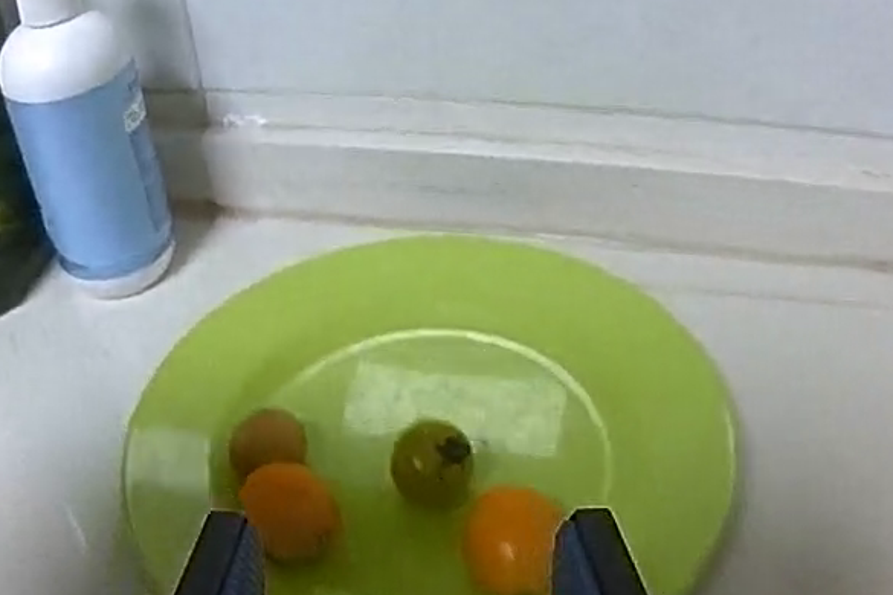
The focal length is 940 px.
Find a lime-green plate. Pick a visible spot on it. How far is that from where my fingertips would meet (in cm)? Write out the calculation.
Where the fingertips would meet: pixel (414, 540), depth ≈ 12.9 cm
Lime-green plate: pixel (640, 333), depth ≈ 36.5 cm
Ahead = object depth - fingertip depth = 36.5 - 12.9 = 23.6 cm
Right of the fingertips ≈ 9.1 cm
Down from the fingertips ≈ -1.6 cm
Distance = √(ahead² + right² + down²) = √(23.6² + 9.1² + (-1.6)²) = 25.3 cm
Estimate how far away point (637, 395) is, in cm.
34.7
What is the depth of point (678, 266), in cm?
42.4
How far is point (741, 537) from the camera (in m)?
0.307
